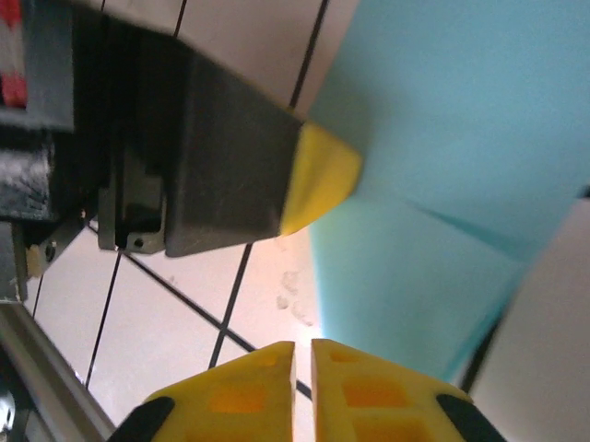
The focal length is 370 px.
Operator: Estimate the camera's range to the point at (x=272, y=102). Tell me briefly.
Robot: I'd say 96 mm.
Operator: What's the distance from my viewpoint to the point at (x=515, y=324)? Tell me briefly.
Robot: Approximately 104 mm.
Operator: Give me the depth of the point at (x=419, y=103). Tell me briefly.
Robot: Estimated at 124 mm.
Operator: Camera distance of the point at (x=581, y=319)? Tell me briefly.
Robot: 96 mm.
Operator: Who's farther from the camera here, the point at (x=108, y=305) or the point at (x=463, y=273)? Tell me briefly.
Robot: The point at (x=108, y=305) is farther.
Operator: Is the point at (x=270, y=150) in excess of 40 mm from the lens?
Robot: yes
